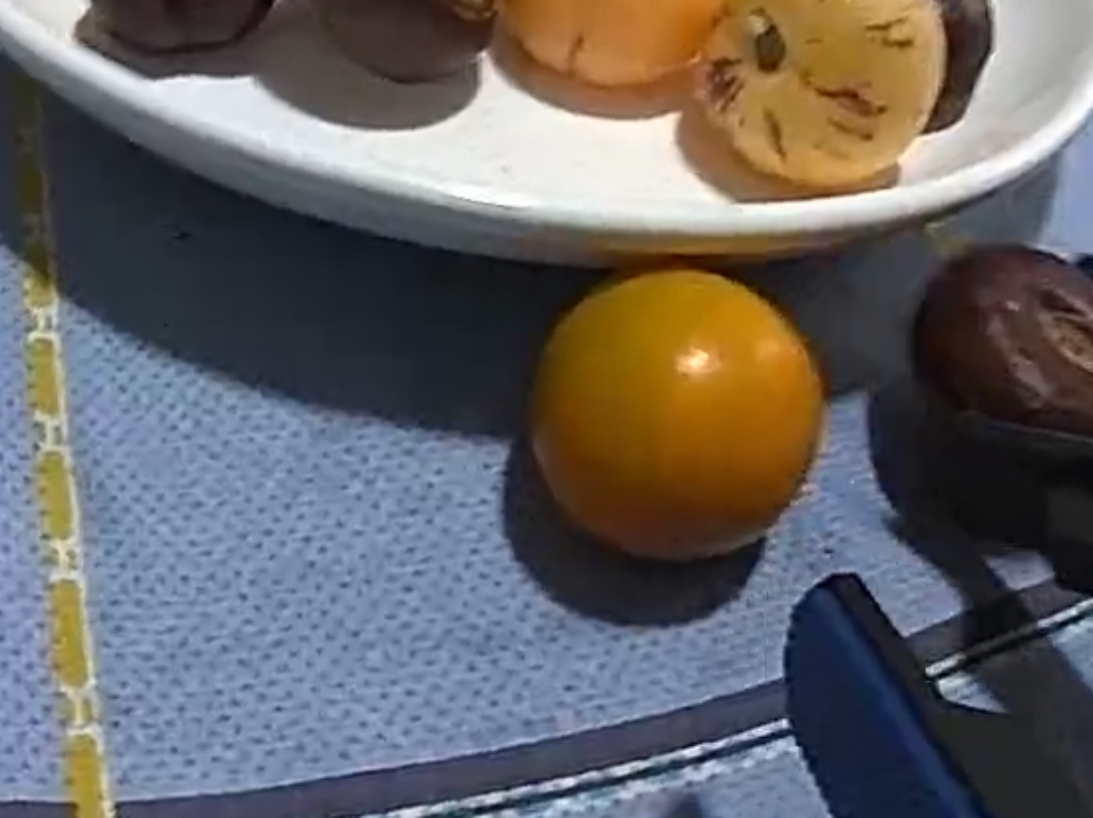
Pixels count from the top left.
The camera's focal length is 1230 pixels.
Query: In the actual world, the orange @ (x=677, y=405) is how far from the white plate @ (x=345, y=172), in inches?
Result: 1.9 inches
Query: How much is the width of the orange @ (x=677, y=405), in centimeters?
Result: 3.6 centimeters
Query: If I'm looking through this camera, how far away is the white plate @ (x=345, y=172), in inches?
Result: 5.9 inches
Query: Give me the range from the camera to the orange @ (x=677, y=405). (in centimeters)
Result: 14.2 centimeters
